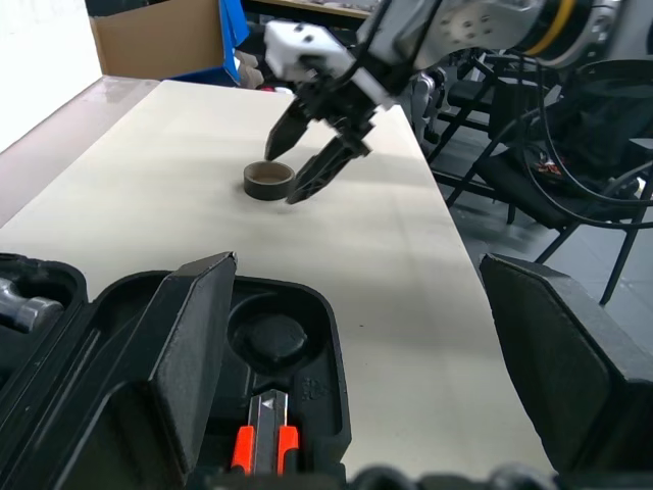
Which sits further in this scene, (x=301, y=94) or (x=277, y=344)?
(x=301, y=94)

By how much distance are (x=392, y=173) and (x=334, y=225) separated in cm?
13.3

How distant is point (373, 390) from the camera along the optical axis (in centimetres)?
23.1

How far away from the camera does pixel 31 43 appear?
0.429 meters

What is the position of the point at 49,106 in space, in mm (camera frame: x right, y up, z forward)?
(-317, 161, 463)

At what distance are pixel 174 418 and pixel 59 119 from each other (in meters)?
0.529

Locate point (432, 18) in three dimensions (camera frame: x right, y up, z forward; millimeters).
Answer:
(69, 147, 259)

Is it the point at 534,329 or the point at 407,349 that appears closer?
the point at 534,329

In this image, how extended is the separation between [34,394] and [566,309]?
21.3 cm

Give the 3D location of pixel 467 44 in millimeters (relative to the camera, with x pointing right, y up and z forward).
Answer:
(100, 142, 282)

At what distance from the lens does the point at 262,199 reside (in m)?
0.376

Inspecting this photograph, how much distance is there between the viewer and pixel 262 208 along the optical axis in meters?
0.366

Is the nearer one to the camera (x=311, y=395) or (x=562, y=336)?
(x=562, y=336)

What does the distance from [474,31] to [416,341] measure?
215 millimetres

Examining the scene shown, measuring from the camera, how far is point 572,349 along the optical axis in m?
0.068

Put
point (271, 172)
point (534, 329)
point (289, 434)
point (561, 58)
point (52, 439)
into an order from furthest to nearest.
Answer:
point (271, 172) → point (561, 58) → point (289, 434) → point (534, 329) → point (52, 439)

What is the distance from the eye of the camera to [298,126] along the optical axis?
0.346 m

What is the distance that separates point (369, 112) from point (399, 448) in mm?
230

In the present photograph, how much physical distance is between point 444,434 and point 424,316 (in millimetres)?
85

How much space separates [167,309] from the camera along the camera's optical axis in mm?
69

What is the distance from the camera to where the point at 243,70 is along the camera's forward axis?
94.3 cm

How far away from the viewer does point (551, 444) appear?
73 mm

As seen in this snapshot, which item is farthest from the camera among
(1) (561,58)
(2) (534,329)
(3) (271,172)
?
(3) (271,172)
